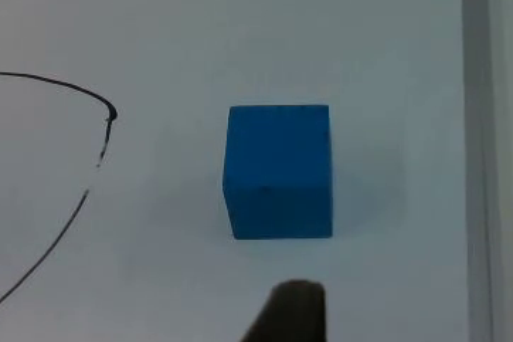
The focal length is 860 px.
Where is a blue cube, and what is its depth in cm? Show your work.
Position in the image: (279, 144)
Edge pixels: (275, 107), (278, 238)
Apparent span = √((278 − 275)² + (238 − 107)²) = 131 px
Actual span ≈ 6.5 cm
Depth = focal length × actual span ÷ apparent span = 860 × 6.5 ÷ 131 = 42.7 cm
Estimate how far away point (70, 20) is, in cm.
54.0
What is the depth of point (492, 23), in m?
0.52
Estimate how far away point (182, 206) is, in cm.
44.8
